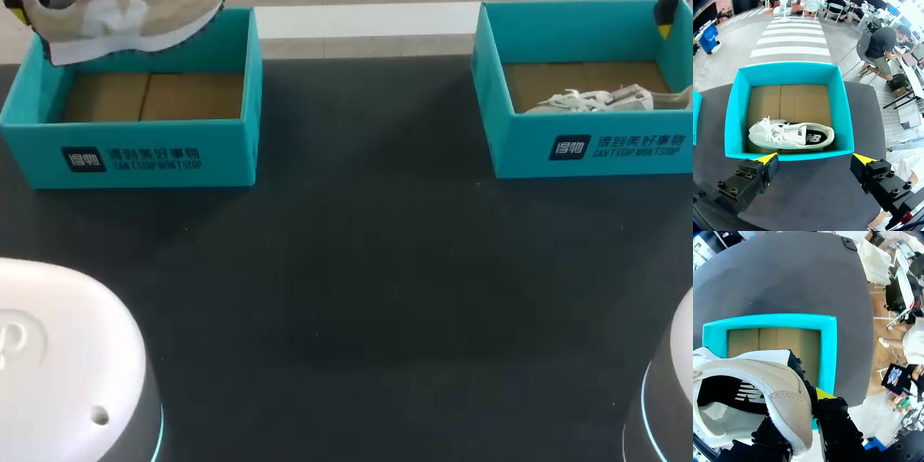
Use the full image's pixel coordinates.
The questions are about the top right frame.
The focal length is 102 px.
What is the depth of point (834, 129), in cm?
39.1
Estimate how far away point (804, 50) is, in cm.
153.0
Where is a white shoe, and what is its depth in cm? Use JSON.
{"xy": [791, 135], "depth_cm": 27.7}
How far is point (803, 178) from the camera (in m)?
0.34
